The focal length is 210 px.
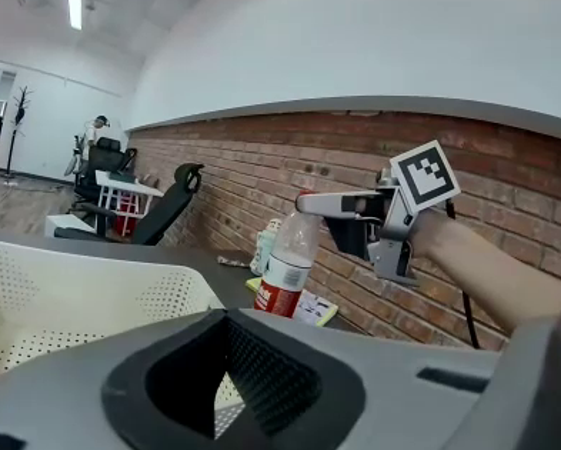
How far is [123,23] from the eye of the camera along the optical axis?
2050mm

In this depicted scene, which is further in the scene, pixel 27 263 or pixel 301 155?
pixel 301 155

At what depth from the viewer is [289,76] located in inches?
30.55

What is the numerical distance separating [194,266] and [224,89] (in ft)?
3.28

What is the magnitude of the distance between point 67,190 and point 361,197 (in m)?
4.58

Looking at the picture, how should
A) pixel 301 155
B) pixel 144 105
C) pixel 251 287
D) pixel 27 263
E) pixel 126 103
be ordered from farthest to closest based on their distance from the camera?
pixel 126 103 > pixel 144 105 > pixel 301 155 > pixel 251 287 > pixel 27 263

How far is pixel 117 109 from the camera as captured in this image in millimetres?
3199

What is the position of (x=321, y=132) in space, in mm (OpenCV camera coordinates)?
(177, -365, 836)

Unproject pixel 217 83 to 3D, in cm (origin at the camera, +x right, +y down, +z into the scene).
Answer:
(-34.7, -86.9, 111.8)

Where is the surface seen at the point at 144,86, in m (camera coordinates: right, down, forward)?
(-2.115, -2.296, 2.632)

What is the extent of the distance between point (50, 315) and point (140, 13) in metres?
4.00

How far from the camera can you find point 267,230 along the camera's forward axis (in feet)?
2.63

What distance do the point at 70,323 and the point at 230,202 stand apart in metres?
0.97

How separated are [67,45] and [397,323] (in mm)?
5750

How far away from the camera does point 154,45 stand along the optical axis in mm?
2693

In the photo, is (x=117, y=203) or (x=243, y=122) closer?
(x=243, y=122)

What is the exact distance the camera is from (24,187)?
6.297 ft

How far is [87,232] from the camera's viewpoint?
1054mm

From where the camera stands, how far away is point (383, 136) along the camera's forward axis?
2.265ft

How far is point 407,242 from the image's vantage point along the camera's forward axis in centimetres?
26.2

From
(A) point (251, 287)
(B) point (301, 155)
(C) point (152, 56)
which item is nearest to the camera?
(A) point (251, 287)

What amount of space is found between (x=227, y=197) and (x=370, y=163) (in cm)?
75.2

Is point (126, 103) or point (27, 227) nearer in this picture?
point (27, 227)
